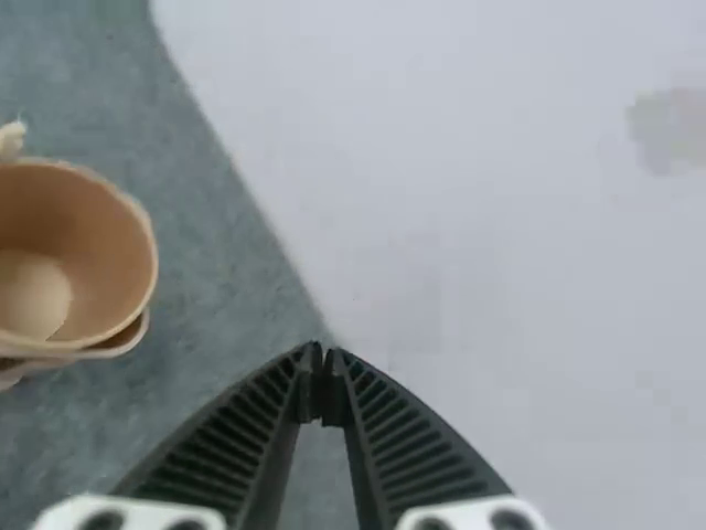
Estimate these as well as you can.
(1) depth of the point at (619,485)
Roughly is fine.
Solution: Approx. 17 inches.
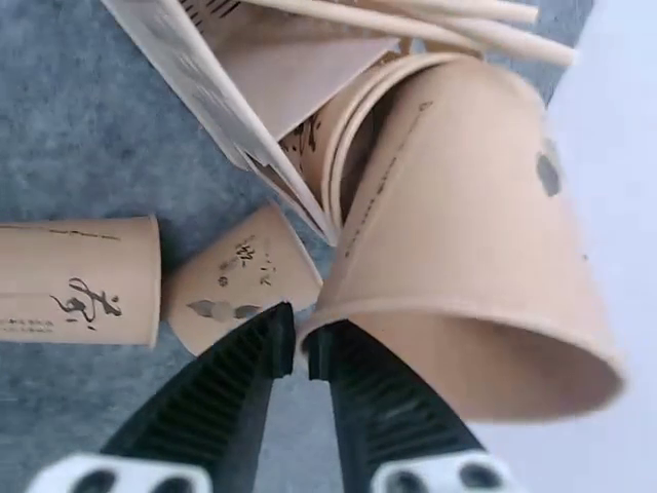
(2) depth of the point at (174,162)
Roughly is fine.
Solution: Approx. 11 inches.
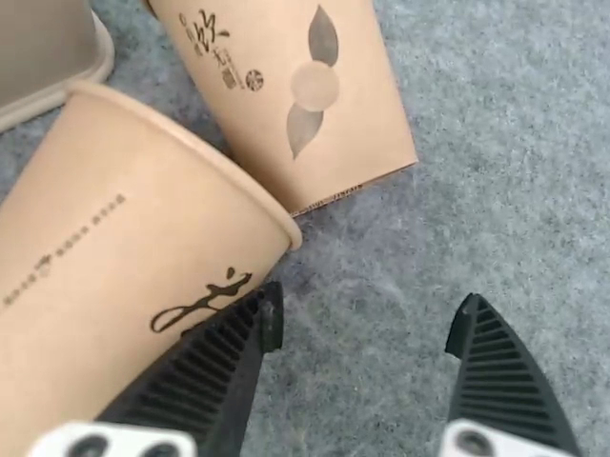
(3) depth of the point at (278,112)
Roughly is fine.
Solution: Approx. 5 inches.
